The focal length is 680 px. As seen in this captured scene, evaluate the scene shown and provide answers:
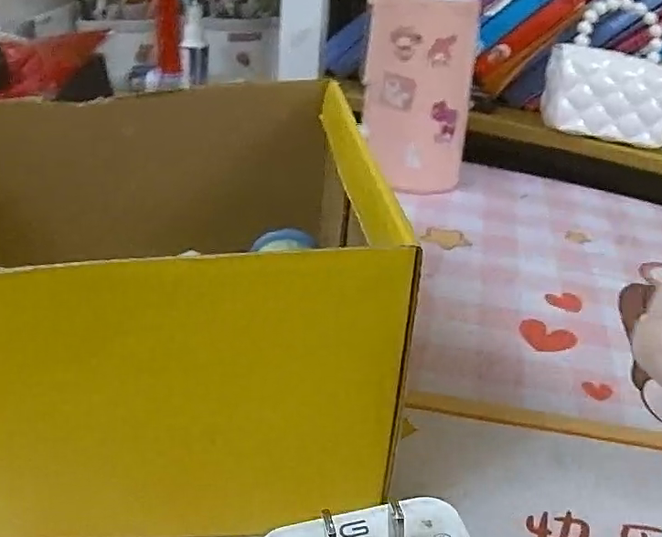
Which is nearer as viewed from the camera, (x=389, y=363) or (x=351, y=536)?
(x=351, y=536)

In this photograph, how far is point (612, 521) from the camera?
0.819 feet

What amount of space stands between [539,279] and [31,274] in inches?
13.33

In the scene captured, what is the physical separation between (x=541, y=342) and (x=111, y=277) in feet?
0.854

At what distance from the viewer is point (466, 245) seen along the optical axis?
470 millimetres

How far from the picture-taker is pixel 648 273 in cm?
45.9

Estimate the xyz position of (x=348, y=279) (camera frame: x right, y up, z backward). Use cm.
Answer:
(0.5, -0.3, -18.7)

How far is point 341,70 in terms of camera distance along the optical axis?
0.692 m

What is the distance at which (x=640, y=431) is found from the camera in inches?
11.92

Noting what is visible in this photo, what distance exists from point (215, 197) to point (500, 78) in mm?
384

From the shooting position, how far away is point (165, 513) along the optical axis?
0.736 ft

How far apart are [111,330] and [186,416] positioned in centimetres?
3.9

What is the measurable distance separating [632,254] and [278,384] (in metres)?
0.377

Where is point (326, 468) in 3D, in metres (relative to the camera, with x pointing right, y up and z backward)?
(-0.002, -0.067, -0.222)

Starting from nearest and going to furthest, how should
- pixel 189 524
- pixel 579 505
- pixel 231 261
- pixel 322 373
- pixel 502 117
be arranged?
pixel 231 261 < pixel 322 373 < pixel 189 524 < pixel 579 505 < pixel 502 117

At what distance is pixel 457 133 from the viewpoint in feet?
1.757

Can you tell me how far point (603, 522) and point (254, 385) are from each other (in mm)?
158

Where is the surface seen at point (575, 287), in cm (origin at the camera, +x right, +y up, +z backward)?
(15.9, -0.9, -42.6)

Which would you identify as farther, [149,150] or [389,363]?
[149,150]

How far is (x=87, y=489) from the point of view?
0.702 ft

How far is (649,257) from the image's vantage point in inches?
19.05

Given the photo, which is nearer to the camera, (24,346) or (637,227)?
(24,346)

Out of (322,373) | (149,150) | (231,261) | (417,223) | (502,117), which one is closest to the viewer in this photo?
(231,261)
